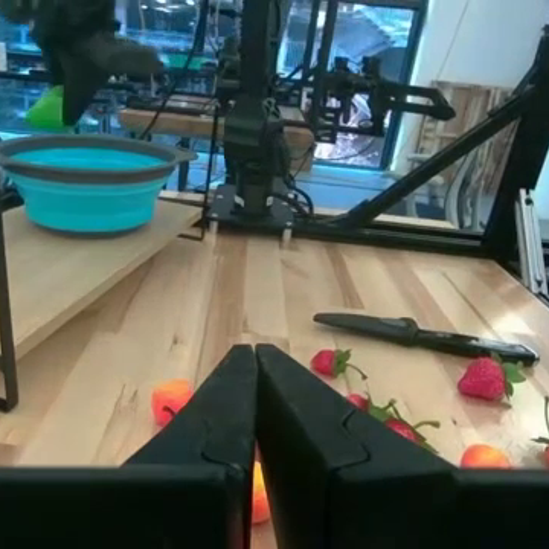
If I crop a thin strip at a time from the right side, which of the fruit located at x=491, y=375 or the knife located at x=397, y=330 stays in the picture longer?
the knife

To stack the knife located at x=397, y=330 on top of the fruit located at x=491, y=375, which way across the picture must the knife located at x=397, y=330 be moved, left or right?
right

Which way should the blue bowl located at x=92, y=177 slide to reach the farther side edge of the photo, left or right?
right

